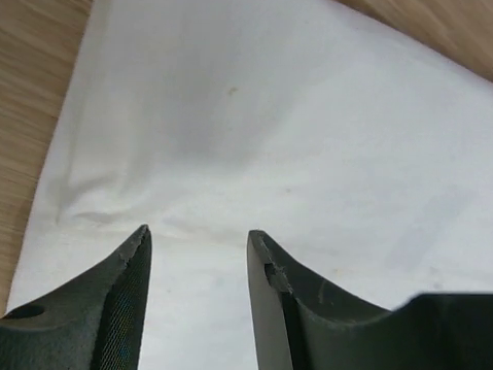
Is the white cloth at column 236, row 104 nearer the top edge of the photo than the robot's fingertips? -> Yes.
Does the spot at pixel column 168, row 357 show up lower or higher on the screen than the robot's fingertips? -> The spot at pixel column 168, row 357 is lower in the picture.
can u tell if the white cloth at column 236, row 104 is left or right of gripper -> Right, no doubt.
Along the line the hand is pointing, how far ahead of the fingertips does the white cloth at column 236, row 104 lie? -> I'd say 46 mm.
